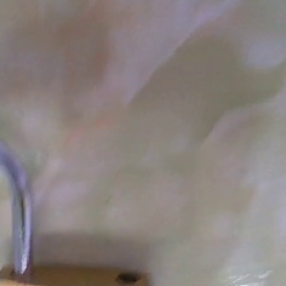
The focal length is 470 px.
[request] Need depth of the worktop seen at [254, 59] from the camera. Tell me briefly.
[reply] Maybe 0.146 m.
[request] Is the separation between pixel [198, 257] and the camera under 0.1 m?
[reply] no
[request] From the camera, how far is pixel [245, 157]? Tell me briefly.
[reply] 0.151 m, roughly.
[request] Does the gap between the lens and pixel [68, 138] exceed 0.32 m?
[reply] no
